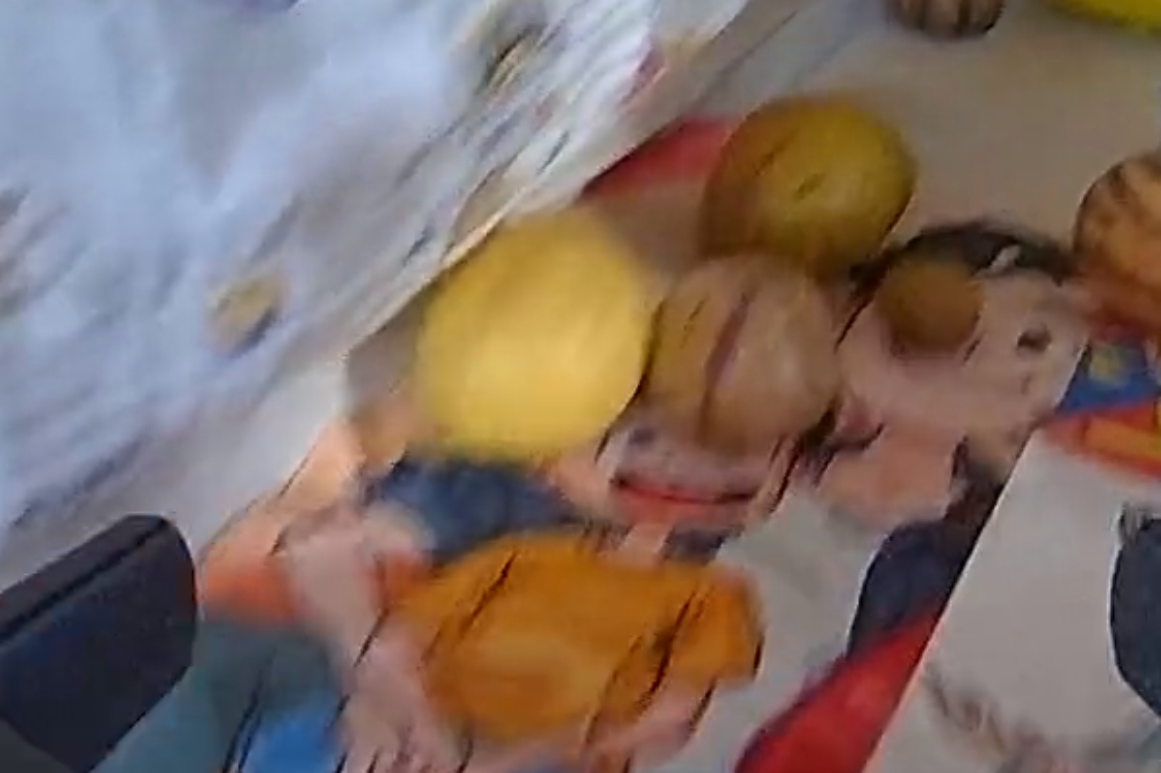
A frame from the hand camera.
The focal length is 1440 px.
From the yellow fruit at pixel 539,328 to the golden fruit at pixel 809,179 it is 10.5 cm.
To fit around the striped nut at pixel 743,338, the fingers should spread 4.5 cm.
